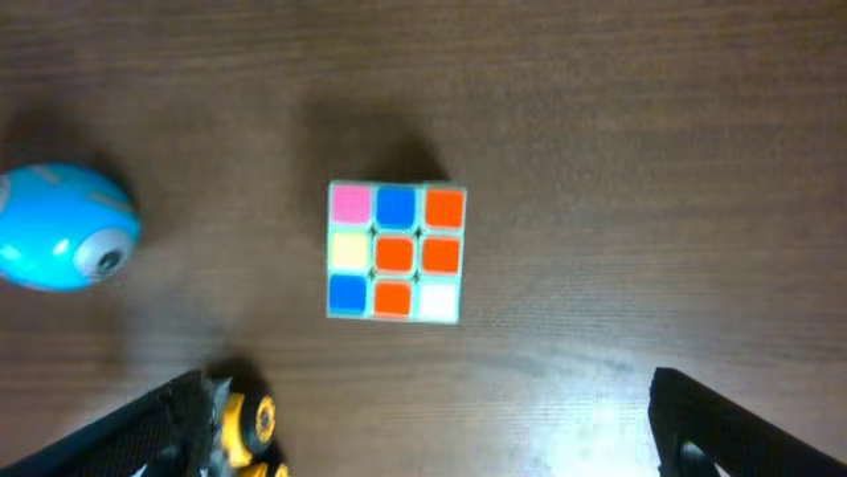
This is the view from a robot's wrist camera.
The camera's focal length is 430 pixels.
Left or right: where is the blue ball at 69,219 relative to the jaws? left
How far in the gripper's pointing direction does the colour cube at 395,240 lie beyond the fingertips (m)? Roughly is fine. 0.09 m
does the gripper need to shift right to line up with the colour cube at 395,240 no
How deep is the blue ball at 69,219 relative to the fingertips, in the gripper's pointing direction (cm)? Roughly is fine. 10 cm
